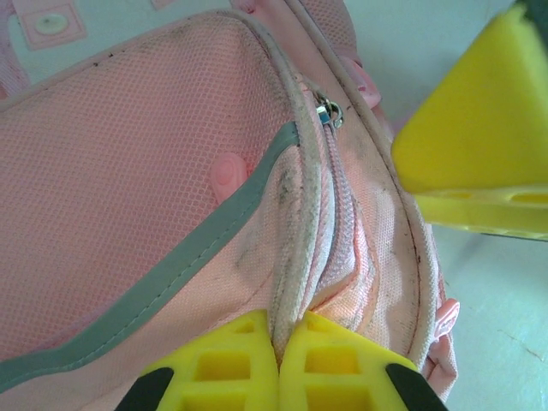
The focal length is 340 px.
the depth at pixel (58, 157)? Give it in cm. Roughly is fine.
12
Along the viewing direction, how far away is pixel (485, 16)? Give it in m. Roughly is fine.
0.33
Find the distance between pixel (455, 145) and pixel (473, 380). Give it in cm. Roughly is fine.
23
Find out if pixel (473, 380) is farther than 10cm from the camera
yes
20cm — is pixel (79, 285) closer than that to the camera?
yes
